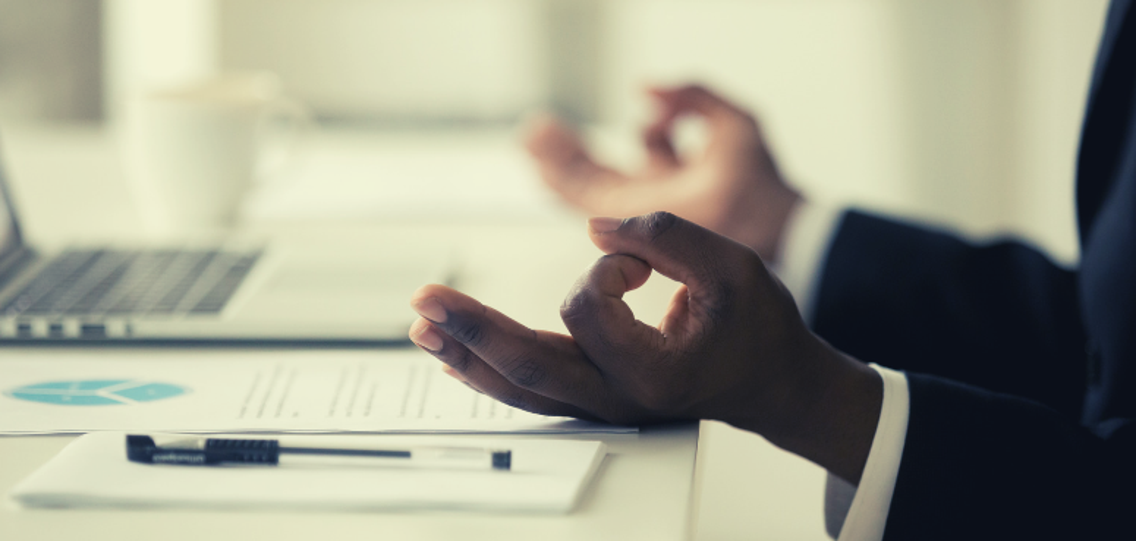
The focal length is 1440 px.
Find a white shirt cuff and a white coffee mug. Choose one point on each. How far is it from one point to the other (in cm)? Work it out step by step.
White shirt cuff: pixel (806, 251), depth ≈ 88.3 cm
White coffee mug: pixel (207, 148), depth ≈ 89.0 cm
Offset in the image plane ≈ 37.4 cm
Depth offset = 89.0 - 88.3 = 0.7 cm
Distance = sqrt(offset in the image plane^2 + depth offset^2) = sqrt(37.4^2 + 0.7^2) = 37.4 cm
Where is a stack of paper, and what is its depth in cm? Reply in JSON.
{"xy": [320, 486], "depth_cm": 48.6}
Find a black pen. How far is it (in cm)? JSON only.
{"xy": [273, 452], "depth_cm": 50.0}
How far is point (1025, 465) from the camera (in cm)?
56.7
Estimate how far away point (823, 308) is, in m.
0.842
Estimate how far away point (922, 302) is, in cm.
82.7
